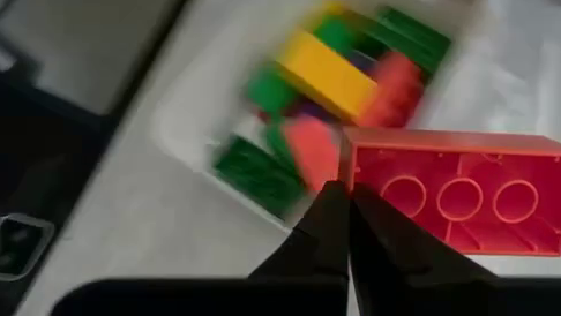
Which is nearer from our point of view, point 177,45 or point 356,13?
point 356,13

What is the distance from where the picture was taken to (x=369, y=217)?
0.267 ft

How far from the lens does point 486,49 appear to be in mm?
294

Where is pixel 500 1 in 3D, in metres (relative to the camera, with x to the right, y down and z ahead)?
(0.191, -0.136, 0.307)

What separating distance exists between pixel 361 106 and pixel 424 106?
5.7 cm

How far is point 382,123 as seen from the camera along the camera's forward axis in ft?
0.843

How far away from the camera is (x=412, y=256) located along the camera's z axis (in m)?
0.064

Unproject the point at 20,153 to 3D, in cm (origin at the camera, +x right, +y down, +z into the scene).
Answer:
(-22.7, -0.4, 34.1)

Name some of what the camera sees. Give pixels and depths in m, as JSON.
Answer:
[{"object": "long red block", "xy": [464, 201], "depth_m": 0.102}]

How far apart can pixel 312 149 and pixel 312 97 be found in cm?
5.9

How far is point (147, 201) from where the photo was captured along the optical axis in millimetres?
312

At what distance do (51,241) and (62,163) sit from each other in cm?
6.3

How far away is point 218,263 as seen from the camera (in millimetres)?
280

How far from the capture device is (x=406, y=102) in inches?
10.36

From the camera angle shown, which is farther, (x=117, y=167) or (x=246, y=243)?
(x=117, y=167)

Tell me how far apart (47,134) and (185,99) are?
0.541 feet

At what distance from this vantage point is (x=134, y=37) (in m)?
0.394
